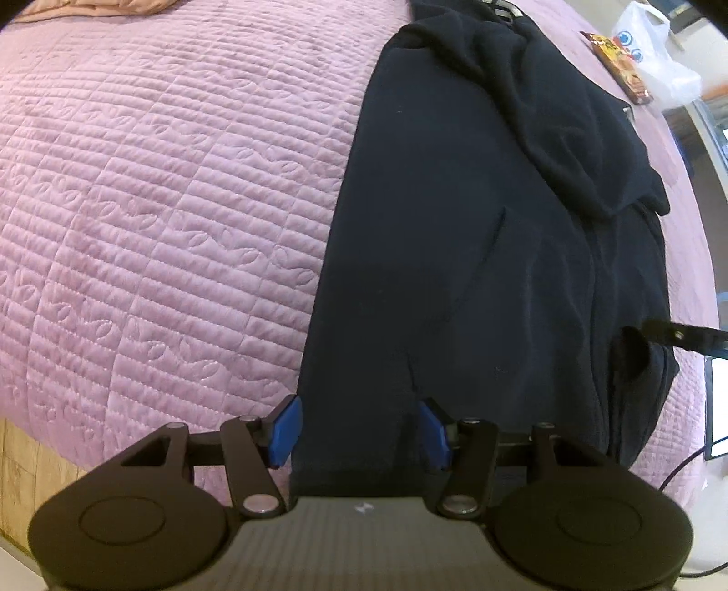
Q1. Depth to the dark garment at pixel (x=477, y=255), please. Use a full sentence.
A1. From the look of it, the dark garment at pixel (x=477, y=255) is 21.4 centimeters from the camera.

Q2. If you measured from the camera, would the surface at (x=478, y=119) or the surface at (x=466, y=372) be closer? Use a full sentence.
A2. In this photo, of the surface at (x=478, y=119) and the surface at (x=466, y=372), the one closer to the camera is the surface at (x=466, y=372).

Q3. What's the camera depth reading for the surface at (x=610, y=353)? Use a full sentence.
A3. The distance from the camera to the surface at (x=610, y=353) is 25.1 centimeters.

Q4. Guess how far the surface at (x=571, y=417) is from the lens. Tell me briefly.
A4. The camera depth at the surface at (x=571, y=417) is 22.1 centimeters.

